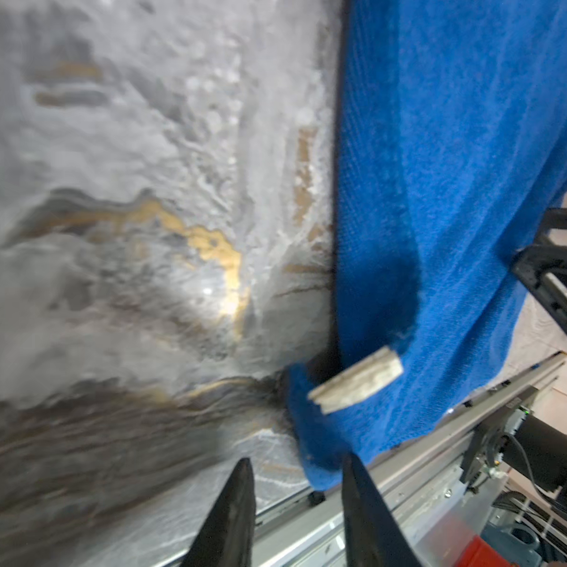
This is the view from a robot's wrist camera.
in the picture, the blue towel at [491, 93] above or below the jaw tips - above
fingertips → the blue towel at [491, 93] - 0.129 meters
